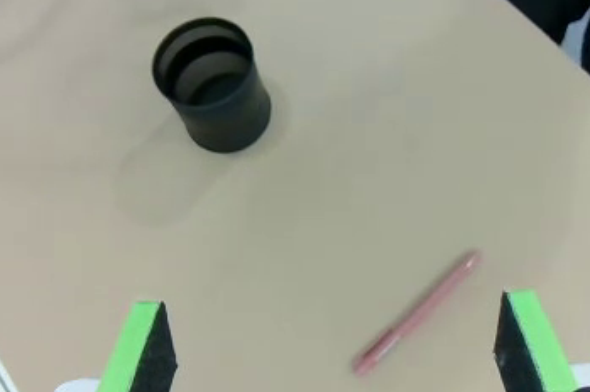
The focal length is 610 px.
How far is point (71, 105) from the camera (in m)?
0.580
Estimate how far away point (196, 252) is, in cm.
51.7
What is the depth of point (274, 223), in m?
0.522
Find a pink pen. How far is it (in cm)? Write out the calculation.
Pixel: (367, 360)
Endpoints: (356, 372), (481, 251)
Span in the image = √((481 - 356)² + (372 - 251)²) = 174 px
Actual span ≈ 14.3 cm
Distance from the camera = focal length × actual span / span in the image = 610 × 14.3 / 174 = 50.1 cm
